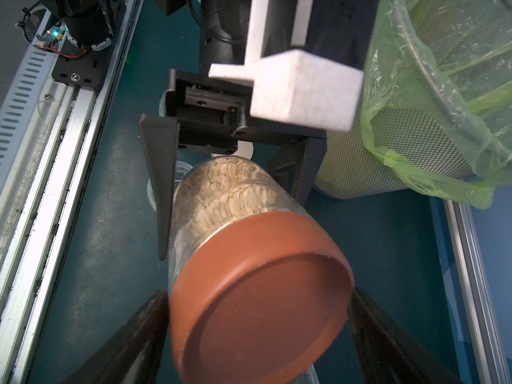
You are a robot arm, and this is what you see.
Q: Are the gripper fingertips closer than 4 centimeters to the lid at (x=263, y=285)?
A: yes
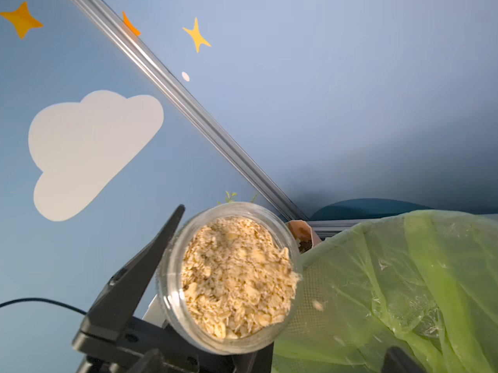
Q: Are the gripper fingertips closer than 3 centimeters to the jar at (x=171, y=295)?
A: no
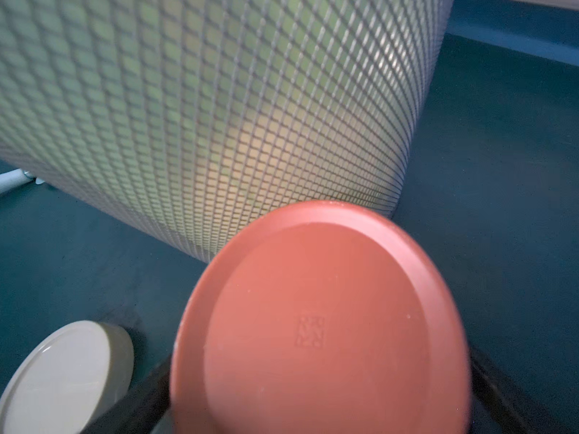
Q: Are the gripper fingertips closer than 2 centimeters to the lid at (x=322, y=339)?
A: no
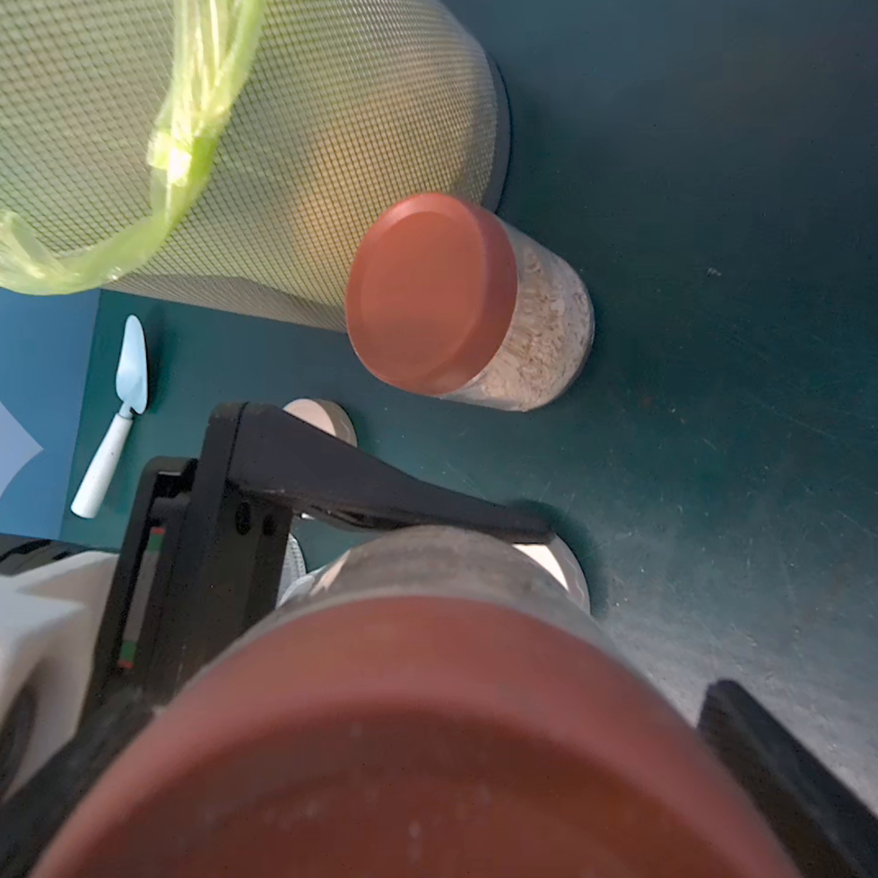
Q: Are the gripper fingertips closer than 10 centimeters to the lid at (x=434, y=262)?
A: no
